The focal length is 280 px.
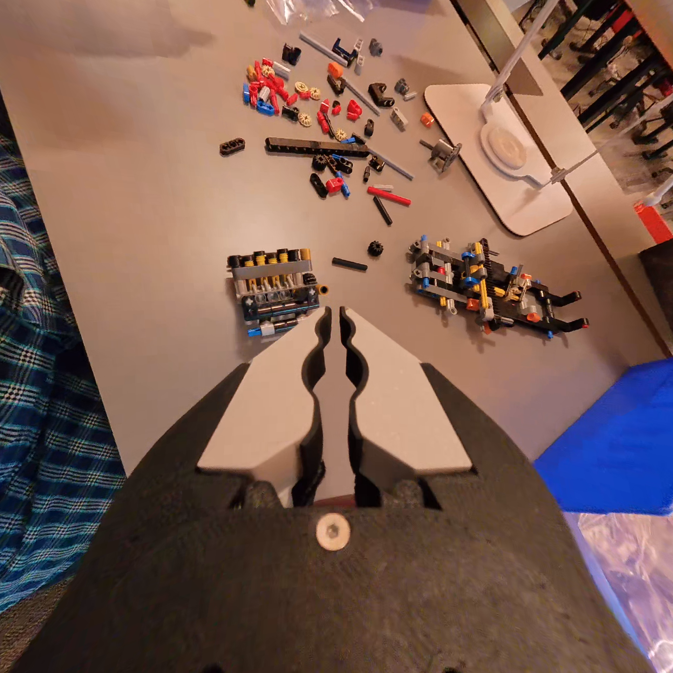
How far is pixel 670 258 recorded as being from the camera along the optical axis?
1.329ft

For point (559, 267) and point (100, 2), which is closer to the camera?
point (100, 2)

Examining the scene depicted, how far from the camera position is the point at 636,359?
0.35 m

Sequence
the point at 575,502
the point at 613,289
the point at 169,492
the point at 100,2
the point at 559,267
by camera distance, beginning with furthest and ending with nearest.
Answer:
the point at 613,289, the point at 559,267, the point at 100,2, the point at 575,502, the point at 169,492

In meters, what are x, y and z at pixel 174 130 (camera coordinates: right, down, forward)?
(-0.126, -0.161, 0.220)

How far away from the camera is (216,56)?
25.5 cm

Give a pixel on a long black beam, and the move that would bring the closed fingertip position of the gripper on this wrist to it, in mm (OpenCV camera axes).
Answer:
(316, 146), offset (-19, -158, 105)

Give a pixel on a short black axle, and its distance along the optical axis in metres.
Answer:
[349,264], 0.238 metres

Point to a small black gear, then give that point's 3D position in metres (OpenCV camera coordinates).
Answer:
[375, 248], at (0.034, -0.077, 0.246)

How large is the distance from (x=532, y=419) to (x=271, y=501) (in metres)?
0.29

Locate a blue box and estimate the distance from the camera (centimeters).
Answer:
(611, 437), 22.2 centimeters

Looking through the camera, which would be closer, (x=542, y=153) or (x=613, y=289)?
(x=613, y=289)

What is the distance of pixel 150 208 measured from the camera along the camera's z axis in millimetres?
196

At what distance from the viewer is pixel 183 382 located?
17.3 cm

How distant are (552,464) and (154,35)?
485 millimetres

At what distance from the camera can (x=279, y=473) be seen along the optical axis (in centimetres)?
6.7

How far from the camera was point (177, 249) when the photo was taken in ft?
0.64

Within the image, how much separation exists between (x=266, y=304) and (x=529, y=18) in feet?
12.93

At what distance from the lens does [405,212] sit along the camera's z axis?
0.933 feet

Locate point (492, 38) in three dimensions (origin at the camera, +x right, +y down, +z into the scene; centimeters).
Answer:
(26.3, -50.2, 47.5)

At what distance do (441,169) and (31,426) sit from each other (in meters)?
0.42
